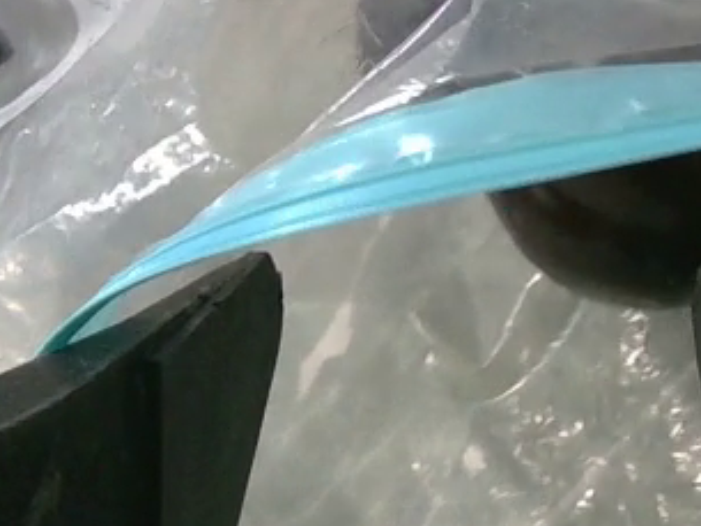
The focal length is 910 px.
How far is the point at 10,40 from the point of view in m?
0.225

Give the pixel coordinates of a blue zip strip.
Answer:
[688,106]

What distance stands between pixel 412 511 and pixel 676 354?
0.290 feet

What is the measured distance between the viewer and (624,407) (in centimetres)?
19.2

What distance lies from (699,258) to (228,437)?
0.091 m

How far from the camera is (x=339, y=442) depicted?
27.8 cm

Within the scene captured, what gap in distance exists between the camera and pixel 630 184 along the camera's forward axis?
0.161 meters

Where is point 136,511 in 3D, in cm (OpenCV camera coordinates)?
(-2.2, 2.6, 10.4)

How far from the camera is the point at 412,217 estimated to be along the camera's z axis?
27.7 cm

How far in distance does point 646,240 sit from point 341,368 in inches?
5.51

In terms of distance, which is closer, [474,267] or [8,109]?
[8,109]

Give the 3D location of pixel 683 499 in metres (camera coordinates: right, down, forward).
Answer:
(0.065, 0.047, 0.174)

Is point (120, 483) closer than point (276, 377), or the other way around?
point (120, 483)

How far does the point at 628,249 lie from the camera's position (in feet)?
0.551

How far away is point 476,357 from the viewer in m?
0.237

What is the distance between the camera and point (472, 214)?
0.254 meters
